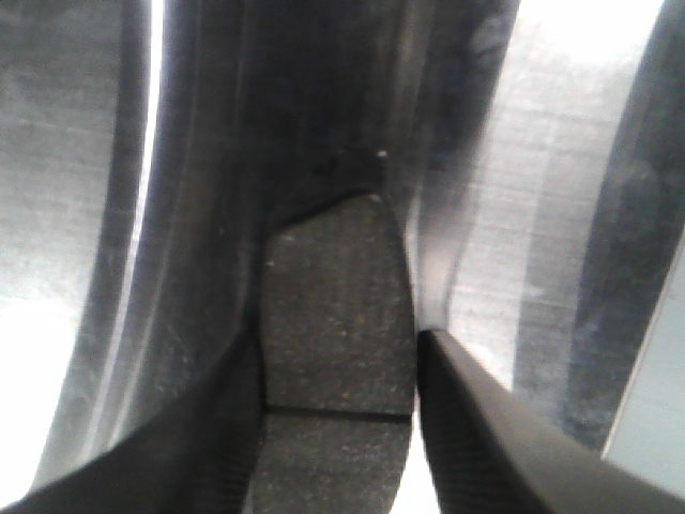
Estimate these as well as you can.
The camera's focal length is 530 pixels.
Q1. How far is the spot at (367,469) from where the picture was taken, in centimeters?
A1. 11.6 cm.

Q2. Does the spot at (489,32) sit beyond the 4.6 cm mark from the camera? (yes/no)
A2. Yes.

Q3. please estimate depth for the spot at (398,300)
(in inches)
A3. 4.2 in.

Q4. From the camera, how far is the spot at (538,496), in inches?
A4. 2.4 in.

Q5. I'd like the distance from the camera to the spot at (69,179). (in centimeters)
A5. 12.3 cm.

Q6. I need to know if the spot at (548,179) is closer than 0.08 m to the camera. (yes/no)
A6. No.

